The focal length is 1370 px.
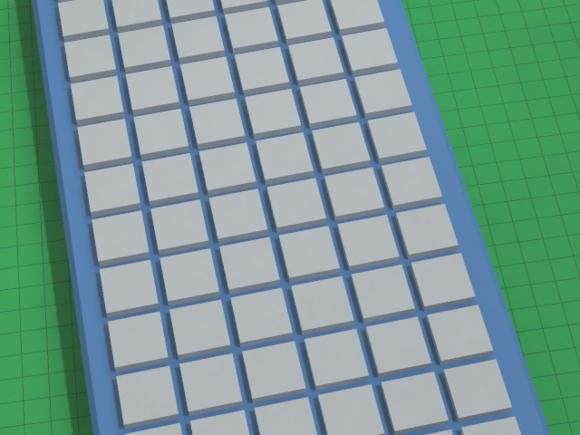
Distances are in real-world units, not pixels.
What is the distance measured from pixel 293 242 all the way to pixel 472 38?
4.66 inches

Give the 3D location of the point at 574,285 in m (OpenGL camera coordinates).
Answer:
(0.091, -0.022, -0.439)

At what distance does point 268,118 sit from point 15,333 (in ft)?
0.357

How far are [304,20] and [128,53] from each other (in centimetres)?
6.3

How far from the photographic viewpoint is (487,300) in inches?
16.56

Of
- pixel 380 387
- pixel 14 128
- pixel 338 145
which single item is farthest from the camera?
pixel 14 128

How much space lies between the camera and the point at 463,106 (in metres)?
0.480

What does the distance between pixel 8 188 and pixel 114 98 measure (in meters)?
0.047

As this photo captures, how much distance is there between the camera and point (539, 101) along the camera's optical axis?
1.576 ft

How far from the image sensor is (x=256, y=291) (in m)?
0.424

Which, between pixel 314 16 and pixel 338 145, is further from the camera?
pixel 314 16

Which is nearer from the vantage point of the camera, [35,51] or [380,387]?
[380,387]

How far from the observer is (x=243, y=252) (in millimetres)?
429

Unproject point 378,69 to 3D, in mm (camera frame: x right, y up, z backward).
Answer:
(30, 51, -471)

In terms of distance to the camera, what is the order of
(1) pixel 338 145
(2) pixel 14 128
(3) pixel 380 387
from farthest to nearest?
1. (2) pixel 14 128
2. (1) pixel 338 145
3. (3) pixel 380 387

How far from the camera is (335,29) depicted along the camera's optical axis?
483 mm

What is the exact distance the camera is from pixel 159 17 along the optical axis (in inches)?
19.05

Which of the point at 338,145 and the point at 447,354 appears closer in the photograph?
the point at 447,354

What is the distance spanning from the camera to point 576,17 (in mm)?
501

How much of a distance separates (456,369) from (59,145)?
0.153 metres

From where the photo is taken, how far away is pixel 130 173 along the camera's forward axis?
447 mm

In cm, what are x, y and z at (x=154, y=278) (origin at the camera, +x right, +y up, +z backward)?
(-4.2, -1.9, -42.8)

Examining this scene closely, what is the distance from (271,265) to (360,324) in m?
0.034
